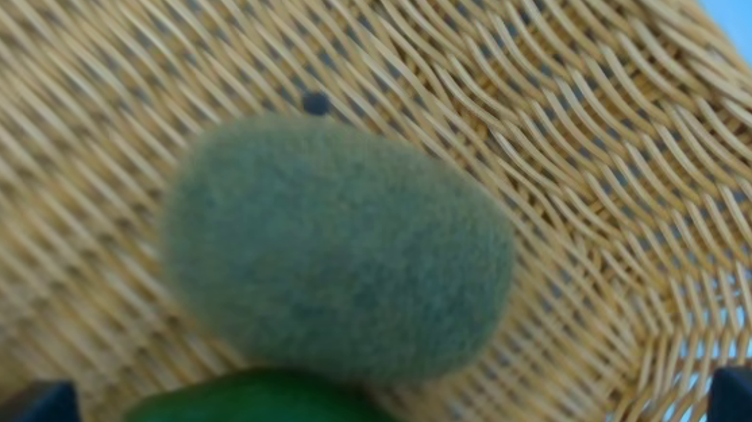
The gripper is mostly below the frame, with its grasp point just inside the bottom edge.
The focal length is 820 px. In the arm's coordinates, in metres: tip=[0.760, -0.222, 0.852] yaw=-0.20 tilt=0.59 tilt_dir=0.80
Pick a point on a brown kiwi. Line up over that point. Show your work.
Brown kiwi: at (343, 247)
Spot straight below the gripper: (303, 382)
Offset right in the picture ≈ 0.005 m
Offset up in the picture ≈ 0.026 m
Picture right, in the arm's axes = (cos(yaw), sin(yaw)) = (cos(-0.20), sin(-0.20)) = (0.980, -0.199)
Picture up, in the arm's axes = (-sin(yaw), cos(yaw)) = (0.199, 0.980)
Move = offset right × picture right + offset up × picture up = 0.005 × (0.980, -0.199) + 0.026 × (0.199, 0.980) = (0.010, 0.024) m
Target = tip + move = (0.760, -0.222) + (0.010, 0.024) = (0.770, -0.198) m
Length of the move = √(0.010² + 0.024²) = 0.026 m
Lined up to begin with (within 0.02 m)? 0.026 ≥ 0.02, so no
